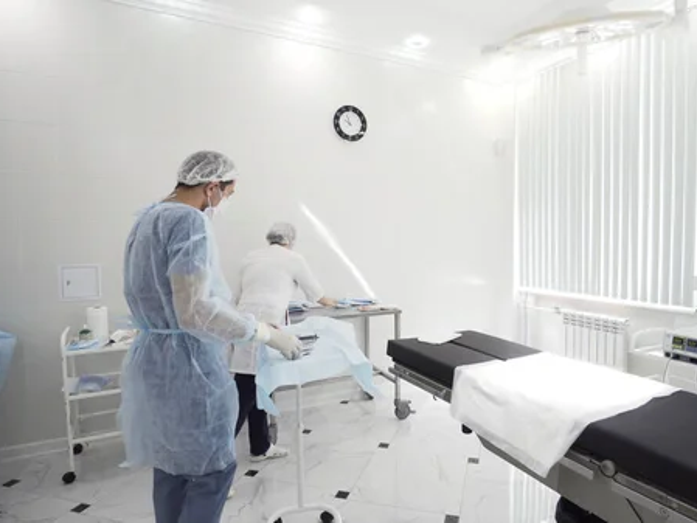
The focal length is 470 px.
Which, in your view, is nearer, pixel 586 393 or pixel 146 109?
pixel 586 393

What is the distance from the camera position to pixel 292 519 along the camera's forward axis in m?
2.28

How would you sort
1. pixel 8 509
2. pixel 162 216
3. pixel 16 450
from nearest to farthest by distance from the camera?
pixel 162 216 < pixel 8 509 < pixel 16 450

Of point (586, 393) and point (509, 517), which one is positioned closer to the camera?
point (586, 393)

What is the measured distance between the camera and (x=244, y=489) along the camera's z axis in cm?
256

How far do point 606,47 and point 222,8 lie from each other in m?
2.82

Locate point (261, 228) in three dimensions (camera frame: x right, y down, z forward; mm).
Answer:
(-630, -241, 3566)

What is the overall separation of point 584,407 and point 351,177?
9.05 ft

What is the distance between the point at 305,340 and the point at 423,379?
2.01ft

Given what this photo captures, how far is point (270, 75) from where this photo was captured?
3567mm

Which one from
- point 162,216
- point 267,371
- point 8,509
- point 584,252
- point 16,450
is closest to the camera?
point 162,216

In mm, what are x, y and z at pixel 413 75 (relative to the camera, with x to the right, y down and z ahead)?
(574, -1621, 4076)

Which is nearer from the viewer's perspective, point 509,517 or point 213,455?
point 213,455

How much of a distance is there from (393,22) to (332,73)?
0.61 meters

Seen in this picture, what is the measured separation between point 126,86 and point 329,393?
2.63m

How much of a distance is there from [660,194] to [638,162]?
0.99 ft

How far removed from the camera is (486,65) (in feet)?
13.7

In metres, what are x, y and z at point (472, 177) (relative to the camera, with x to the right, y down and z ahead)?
(1.18, -0.80, 4.39)

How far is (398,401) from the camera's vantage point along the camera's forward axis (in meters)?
3.40

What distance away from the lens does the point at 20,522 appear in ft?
7.82

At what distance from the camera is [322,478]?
103 inches

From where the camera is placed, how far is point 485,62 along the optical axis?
4.13 meters

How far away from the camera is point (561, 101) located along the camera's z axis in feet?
12.8
